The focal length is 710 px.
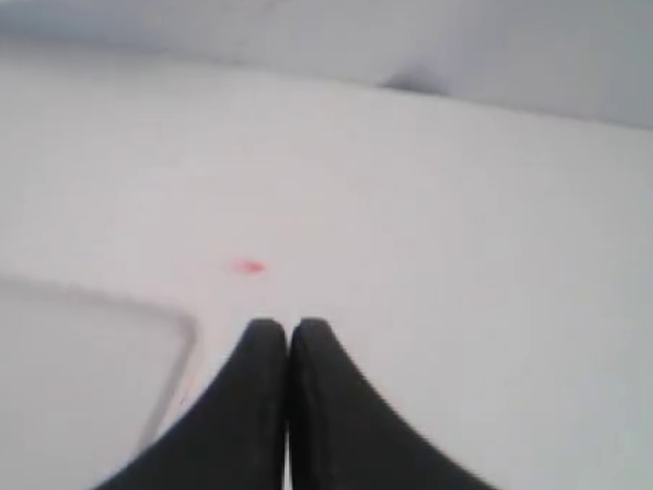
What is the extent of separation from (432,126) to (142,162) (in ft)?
0.877

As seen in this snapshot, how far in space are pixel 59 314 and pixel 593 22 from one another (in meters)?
0.484

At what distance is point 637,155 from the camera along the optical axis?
630 mm

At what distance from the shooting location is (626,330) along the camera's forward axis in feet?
1.587

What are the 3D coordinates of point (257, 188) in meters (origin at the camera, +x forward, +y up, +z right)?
(0.589, 0.047, -0.057)

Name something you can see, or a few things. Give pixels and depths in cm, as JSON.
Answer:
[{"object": "tray", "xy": [33, 427], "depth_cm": 41.1}]

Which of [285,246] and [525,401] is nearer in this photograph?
[525,401]

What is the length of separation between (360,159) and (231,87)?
17.9 cm

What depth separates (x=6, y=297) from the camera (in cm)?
48.8

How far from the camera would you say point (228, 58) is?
0.747 m

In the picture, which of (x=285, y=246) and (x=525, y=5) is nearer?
(x=285, y=246)

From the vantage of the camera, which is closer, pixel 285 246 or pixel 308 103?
pixel 285 246

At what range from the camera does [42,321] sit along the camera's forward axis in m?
0.471

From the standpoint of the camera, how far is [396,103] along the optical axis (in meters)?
0.694

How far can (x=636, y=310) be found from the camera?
0.497m

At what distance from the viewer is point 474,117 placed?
2.223ft

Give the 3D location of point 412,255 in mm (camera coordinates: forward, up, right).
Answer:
(533, -7, 63)

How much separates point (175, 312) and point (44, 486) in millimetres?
136
